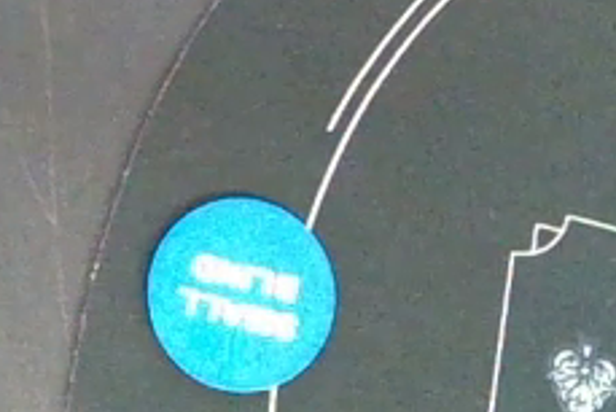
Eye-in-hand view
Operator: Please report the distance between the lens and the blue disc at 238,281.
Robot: It's 10.6 inches away.
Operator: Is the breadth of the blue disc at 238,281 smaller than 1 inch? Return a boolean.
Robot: False
